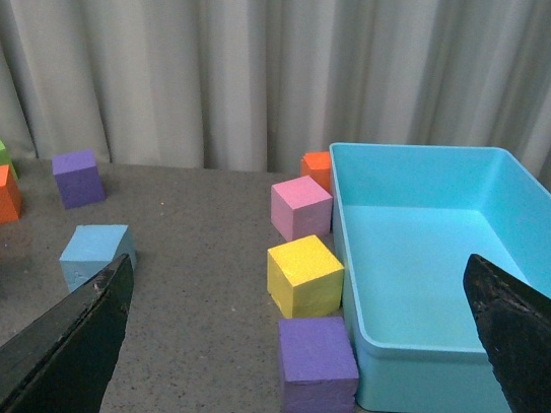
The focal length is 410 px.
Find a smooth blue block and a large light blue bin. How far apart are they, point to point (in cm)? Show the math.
Smooth blue block: at (95, 245), depth ≈ 43.6 cm
Large light blue bin: at (417, 207), depth ≈ 60.0 cm
Gap in the image plane ≈ 41.4 cm
Depth gap = 60.0 − 43.6 = 16.4 cm
Straight-line distance = √(gap in the image plane² + depth gap²) = √(41.4² + 16.4²) = 44.5 cm
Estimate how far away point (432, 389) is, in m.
0.311
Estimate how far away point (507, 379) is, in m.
0.085
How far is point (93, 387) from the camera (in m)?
0.083
